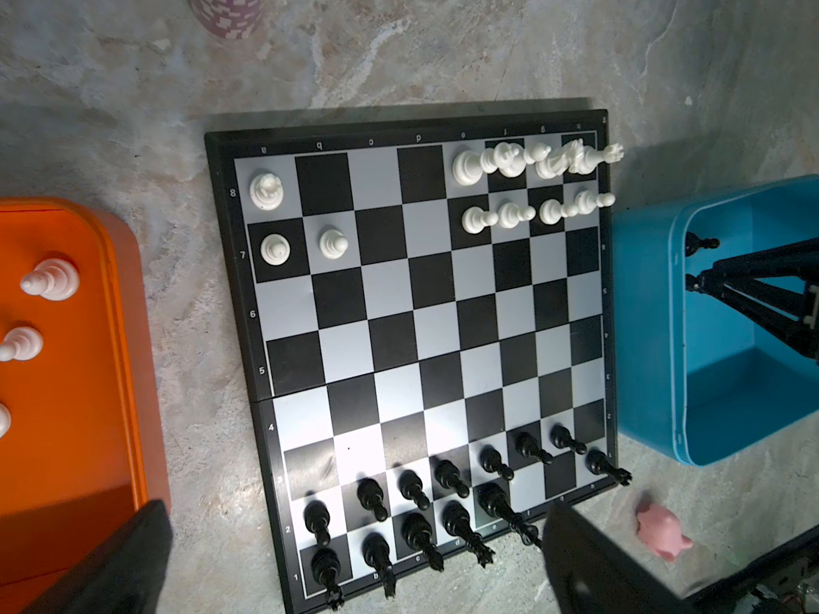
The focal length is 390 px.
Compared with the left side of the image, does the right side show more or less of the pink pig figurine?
more
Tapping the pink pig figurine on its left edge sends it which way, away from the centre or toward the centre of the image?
away from the centre
